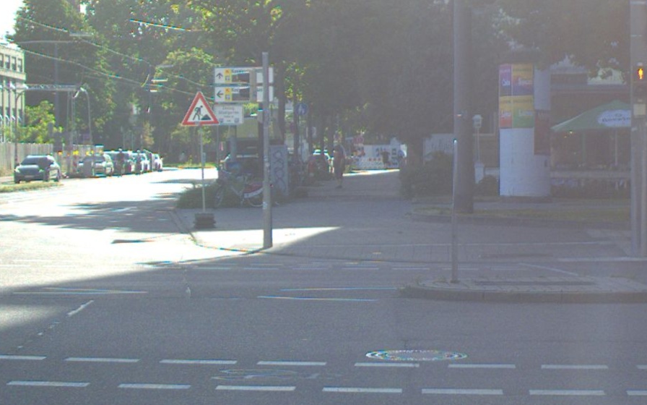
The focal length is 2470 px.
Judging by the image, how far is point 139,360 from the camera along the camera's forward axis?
18460mm

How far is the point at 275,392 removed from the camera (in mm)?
16342

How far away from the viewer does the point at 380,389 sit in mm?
16596

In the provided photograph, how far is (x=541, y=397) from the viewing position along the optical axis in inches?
641

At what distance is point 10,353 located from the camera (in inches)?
740

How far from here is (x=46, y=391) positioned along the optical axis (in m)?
16.2

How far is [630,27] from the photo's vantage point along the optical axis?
149 ft

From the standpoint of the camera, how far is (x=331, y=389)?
16597mm

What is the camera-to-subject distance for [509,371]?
18.0 m
